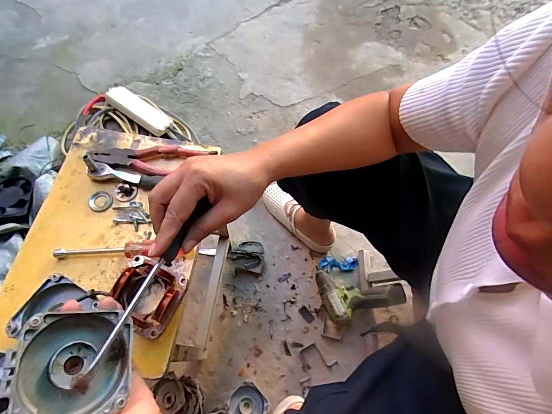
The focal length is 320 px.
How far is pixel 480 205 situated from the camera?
0.282 meters

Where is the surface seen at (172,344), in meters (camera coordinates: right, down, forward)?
(-0.127, 0.167, 0.381)

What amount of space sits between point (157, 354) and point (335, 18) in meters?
1.395

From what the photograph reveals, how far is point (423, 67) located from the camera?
1.187 meters

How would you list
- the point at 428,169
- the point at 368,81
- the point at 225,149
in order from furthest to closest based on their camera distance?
1. the point at 368,81
2. the point at 225,149
3. the point at 428,169

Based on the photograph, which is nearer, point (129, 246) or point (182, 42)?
point (129, 246)

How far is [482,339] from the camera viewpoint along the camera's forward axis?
0.261 m

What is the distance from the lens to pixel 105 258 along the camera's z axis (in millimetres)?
417

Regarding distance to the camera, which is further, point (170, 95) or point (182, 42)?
point (182, 42)

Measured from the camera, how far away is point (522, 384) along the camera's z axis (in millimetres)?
209

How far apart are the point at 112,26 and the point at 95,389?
139.8 centimetres

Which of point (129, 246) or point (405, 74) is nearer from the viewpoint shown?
point (129, 246)

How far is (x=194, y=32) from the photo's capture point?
1.262 metres

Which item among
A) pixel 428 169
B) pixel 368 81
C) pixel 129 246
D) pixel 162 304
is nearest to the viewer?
pixel 162 304

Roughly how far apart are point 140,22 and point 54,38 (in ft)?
1.069

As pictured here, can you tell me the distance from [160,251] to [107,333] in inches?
3.48

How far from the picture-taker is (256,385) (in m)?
0.751

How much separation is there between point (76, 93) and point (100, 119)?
202 millimetres

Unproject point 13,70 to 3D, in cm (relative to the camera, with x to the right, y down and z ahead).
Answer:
(-94.0, -48.6, 109.2)

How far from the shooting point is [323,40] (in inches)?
49.59

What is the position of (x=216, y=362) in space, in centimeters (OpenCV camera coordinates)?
(-14.9, 38.1, 77.1)

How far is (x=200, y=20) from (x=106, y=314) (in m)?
1.327

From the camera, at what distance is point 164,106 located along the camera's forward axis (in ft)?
3.501
